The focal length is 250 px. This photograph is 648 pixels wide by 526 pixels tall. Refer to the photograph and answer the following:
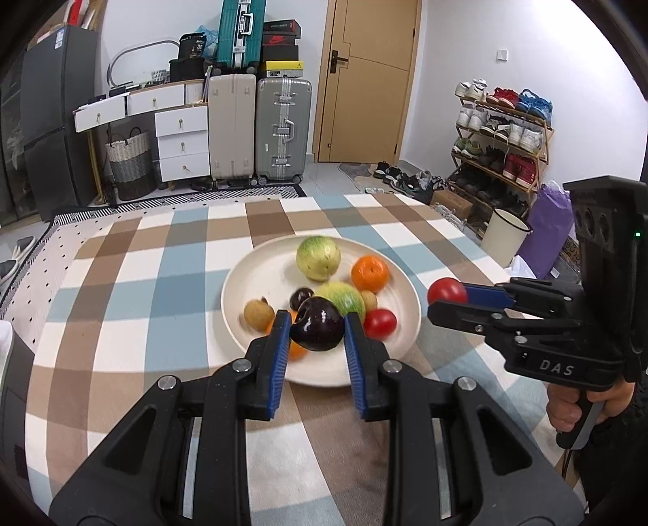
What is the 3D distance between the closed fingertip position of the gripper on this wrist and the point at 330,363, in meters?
0.117

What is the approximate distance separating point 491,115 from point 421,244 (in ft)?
5.641

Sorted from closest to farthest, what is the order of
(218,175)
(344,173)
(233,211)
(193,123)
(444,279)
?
1. (444,279)
2. (233,211)
3. (193,123)
4. (218,175)
5. (344,173)

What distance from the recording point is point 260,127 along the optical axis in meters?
1.521

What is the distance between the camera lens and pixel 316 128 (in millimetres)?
2205

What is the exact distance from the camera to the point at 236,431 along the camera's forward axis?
0.163ft

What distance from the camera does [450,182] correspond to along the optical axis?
177.9cm

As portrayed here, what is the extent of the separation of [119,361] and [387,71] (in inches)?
110.09

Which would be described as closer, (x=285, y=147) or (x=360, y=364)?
(x=360, y=364)

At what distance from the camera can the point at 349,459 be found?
153mm

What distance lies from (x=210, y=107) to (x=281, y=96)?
48.5cm

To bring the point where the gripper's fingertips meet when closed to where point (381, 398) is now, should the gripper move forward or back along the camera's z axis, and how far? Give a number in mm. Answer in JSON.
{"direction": "back", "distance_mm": 63}

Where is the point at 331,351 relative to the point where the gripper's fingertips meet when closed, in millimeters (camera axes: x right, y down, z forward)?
(14, 63, 106)

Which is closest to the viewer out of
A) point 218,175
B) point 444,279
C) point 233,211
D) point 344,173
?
point 444,279

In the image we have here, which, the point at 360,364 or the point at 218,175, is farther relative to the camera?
the point at 218,175

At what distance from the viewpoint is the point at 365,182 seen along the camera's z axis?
2103 mm

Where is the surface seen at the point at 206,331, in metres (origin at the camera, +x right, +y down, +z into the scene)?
(-0.120, 0.084, 0.244)

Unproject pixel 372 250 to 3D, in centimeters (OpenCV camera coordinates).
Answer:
(7.8, -0.5, 34.1)

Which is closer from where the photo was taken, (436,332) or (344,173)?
(436,332)

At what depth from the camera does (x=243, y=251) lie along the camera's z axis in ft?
1.191

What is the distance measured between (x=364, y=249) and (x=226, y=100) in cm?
157.7

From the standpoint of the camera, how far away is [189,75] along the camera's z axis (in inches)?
48.34

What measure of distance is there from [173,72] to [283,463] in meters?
2.030

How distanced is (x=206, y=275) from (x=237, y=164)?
1.567m

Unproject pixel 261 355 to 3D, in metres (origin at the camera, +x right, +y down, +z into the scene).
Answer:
(-0.021, 0.039, 0.088)

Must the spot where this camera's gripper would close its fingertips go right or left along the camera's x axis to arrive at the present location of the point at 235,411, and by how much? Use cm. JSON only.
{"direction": "left", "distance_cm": 2.2}

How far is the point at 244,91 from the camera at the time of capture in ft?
4.423
